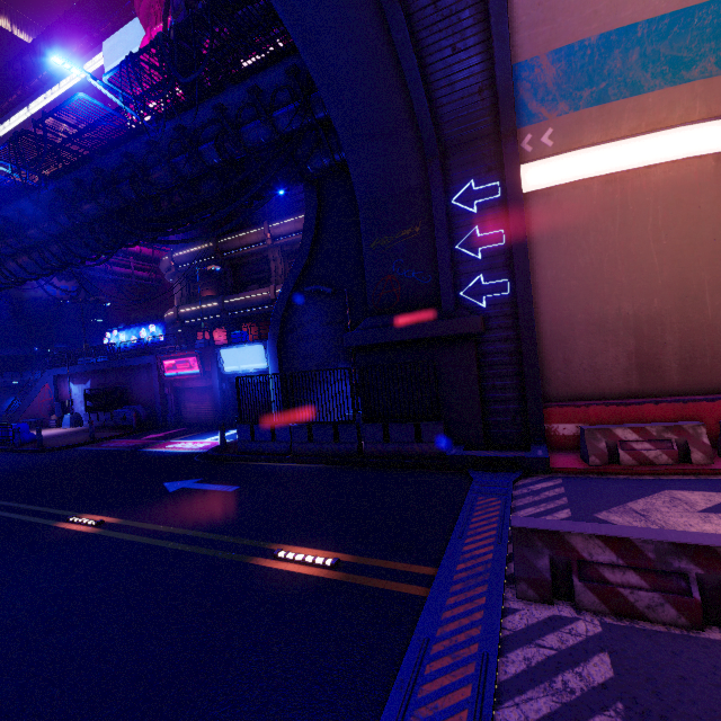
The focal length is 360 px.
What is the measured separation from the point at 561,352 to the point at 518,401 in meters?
1.96

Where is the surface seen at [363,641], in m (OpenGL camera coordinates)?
(0.03, -3.20, -4.11)

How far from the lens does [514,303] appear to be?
10461 mm

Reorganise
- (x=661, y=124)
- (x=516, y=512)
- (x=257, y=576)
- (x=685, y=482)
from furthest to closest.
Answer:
1. (x=661, y=124)
2. (x=685, y=482)
3. (x=516, y=512)
4. (x=257, y=576)

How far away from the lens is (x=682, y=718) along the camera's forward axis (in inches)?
117

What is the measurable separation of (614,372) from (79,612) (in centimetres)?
1268

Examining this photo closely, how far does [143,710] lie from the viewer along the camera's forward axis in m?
3.51

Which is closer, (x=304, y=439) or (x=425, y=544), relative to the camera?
(x=425, y=544)

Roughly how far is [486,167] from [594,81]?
121 inches

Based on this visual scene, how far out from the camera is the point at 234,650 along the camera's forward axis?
416 centimetres

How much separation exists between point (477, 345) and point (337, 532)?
22.3ft

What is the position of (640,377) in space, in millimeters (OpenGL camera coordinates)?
(7772, -485, -10008)

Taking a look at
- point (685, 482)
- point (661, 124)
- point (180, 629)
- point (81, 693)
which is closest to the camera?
point (81, 693)

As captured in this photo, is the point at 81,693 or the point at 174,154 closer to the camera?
the point at 81,693

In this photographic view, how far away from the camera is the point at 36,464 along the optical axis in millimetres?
15734

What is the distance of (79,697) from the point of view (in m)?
3.72

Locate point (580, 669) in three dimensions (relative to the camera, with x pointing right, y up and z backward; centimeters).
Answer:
(214, -301, -351)

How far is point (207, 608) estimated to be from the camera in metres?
4.94

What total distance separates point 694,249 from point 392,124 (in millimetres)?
9023

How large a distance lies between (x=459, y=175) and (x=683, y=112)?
220 inches

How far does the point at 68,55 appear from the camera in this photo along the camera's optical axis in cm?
4603

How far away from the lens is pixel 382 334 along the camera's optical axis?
1148cm

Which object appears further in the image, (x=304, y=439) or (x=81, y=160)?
(x=81, y=160)
